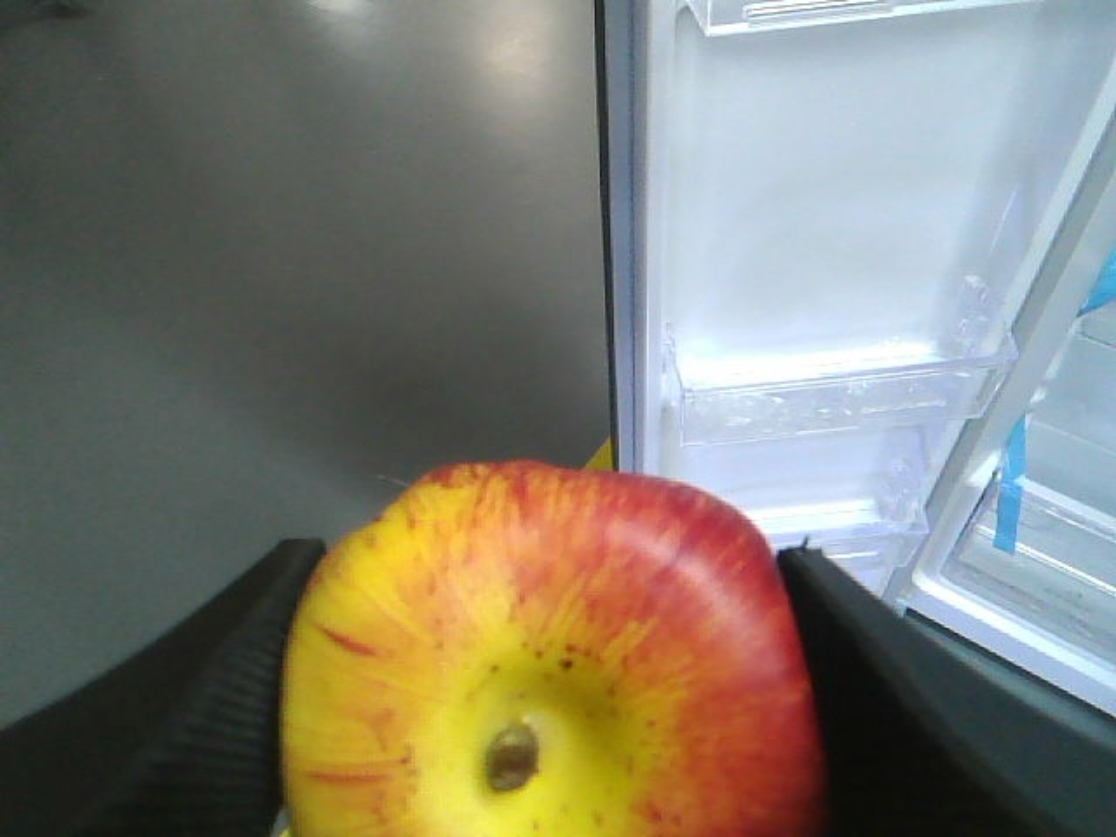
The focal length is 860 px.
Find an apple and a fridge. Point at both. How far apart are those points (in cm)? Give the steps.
Apple: pixel (548, 649), depth ≈ 9.5 cm
Fridge: pixel (862, 190), depth ≈ 65.6 cm
Gap in the image plane ≈ 29.4 cm
Depth gap = 65.6 − 9.5 = 56.1 cm
Straight-line distance = √(gap in the image plane² + depth gap²) = √(29.4² + 56.1²) = 63.3 cm
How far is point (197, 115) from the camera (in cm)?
249.5
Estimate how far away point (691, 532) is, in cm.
10.1
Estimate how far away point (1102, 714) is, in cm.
122.5
